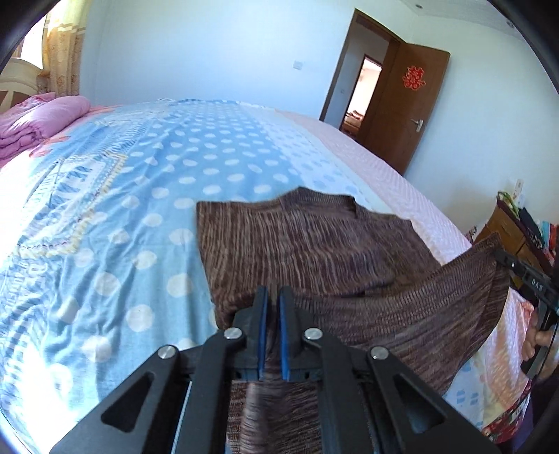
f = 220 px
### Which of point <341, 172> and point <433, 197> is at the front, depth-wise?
point <341, 172>

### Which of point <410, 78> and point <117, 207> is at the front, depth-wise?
point <117, 207>

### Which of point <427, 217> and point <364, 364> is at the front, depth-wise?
point <364, 364>

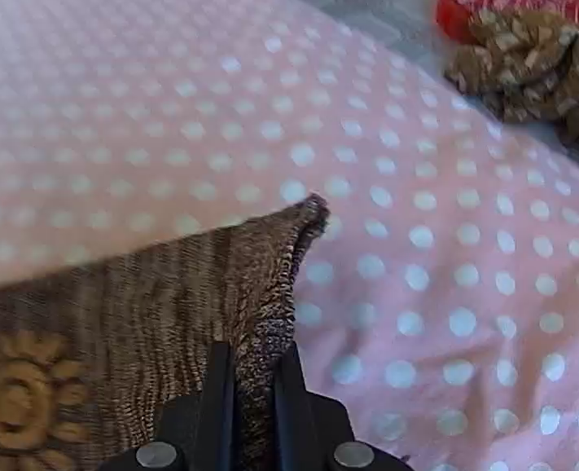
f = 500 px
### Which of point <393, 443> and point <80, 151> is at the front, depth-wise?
point <393, 443>

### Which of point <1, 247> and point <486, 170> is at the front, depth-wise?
point <1, 247>

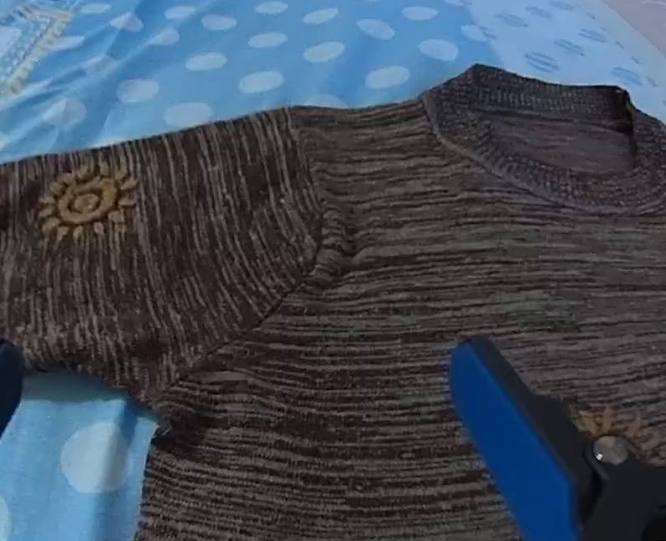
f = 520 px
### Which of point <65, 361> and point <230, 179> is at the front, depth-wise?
point <65, 361>

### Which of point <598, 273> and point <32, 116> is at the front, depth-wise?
point <598, 273>

